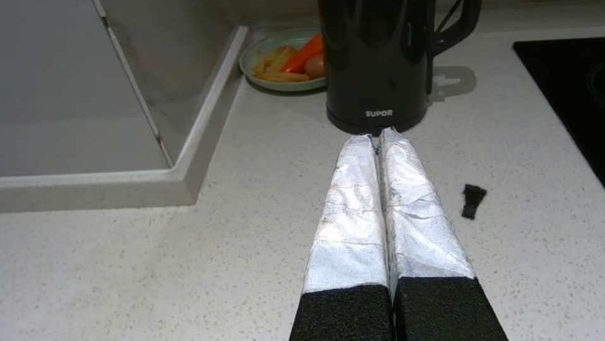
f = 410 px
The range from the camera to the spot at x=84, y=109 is 42 centimetres.
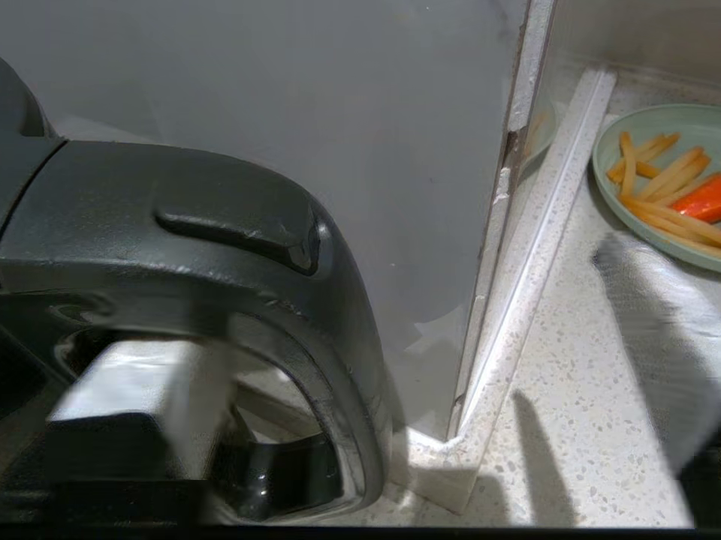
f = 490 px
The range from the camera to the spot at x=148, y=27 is 12 centimetres.
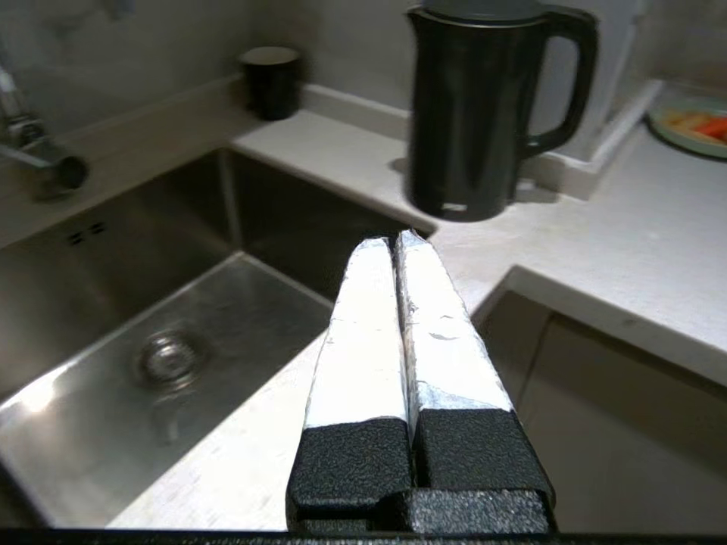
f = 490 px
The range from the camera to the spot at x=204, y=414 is 65 centimetres.
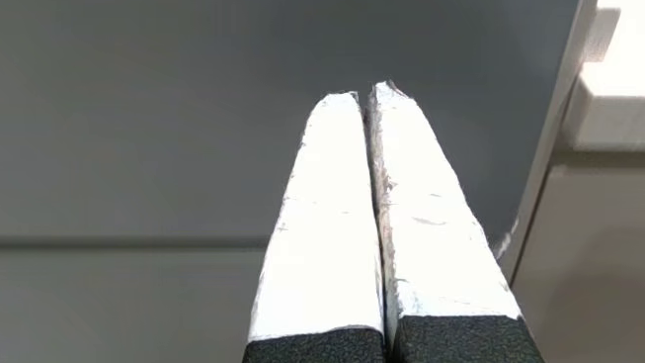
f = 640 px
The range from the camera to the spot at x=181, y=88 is 27 centimetres.
